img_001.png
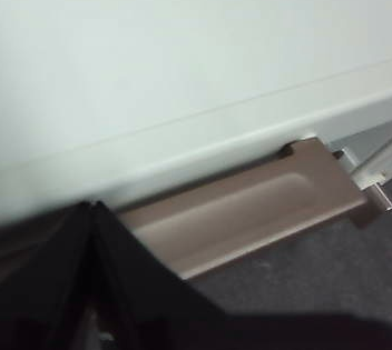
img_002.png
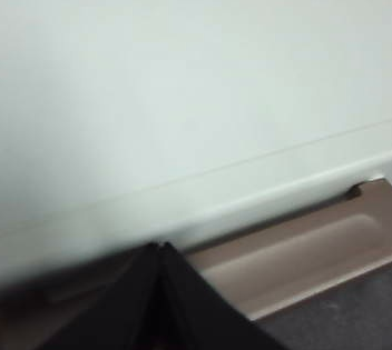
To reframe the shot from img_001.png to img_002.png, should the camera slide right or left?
Left.
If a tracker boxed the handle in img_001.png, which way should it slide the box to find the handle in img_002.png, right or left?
Right.
